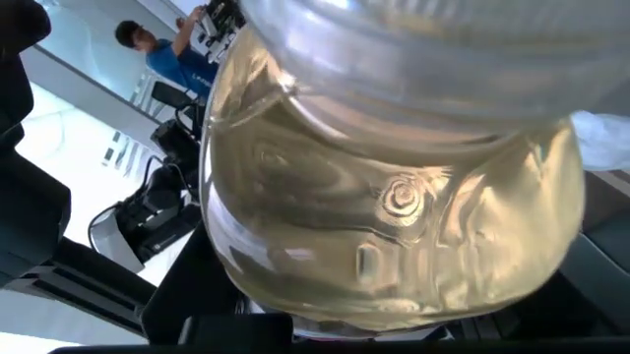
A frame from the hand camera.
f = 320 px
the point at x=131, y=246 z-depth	66.8 cm
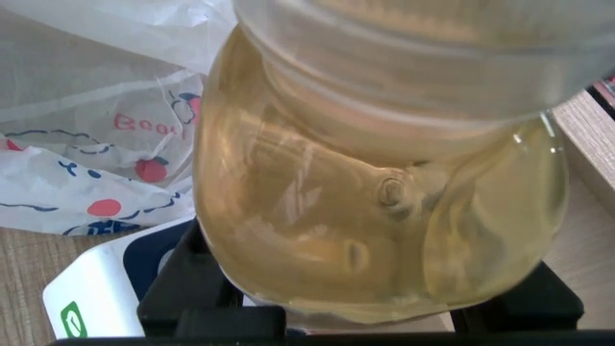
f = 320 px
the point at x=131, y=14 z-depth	26.5 cm
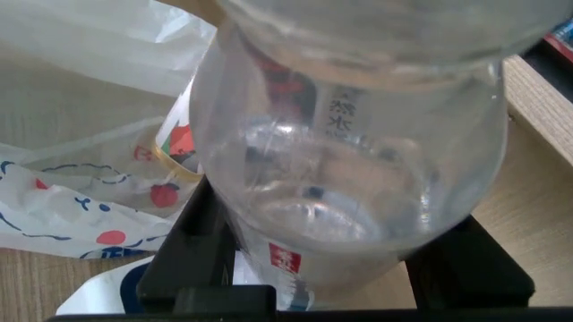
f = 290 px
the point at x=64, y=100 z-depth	24.5 cm
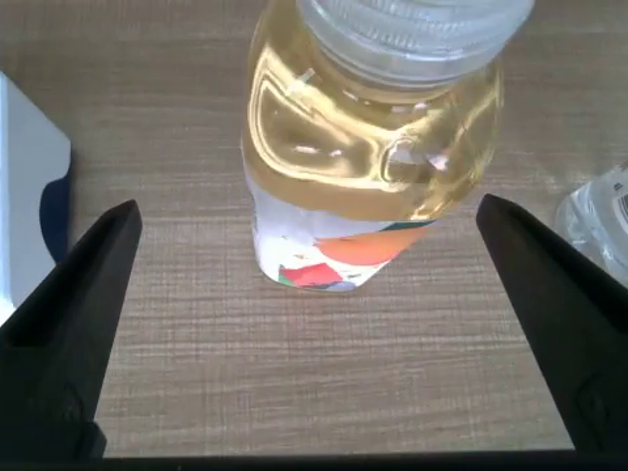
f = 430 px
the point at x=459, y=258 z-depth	26.8 cm
